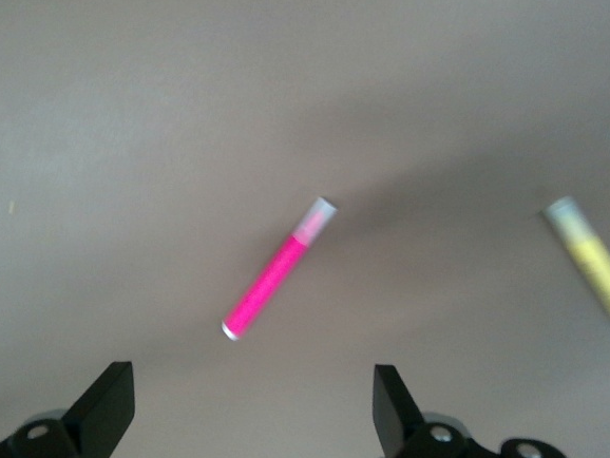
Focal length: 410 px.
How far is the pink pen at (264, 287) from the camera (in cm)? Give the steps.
True size ≈ 13.5 cm
Opposite edges: (227, 335), (329, 204)
Apparent size = √((329 − 227)² + (335 − 204)²) = 166 px
Depth = focal length × true size / apparent size = 410 × 13.5 / 166 = 33.3 cm
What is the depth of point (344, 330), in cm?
33.8
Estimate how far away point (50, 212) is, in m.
0.31
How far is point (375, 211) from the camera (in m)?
0.31
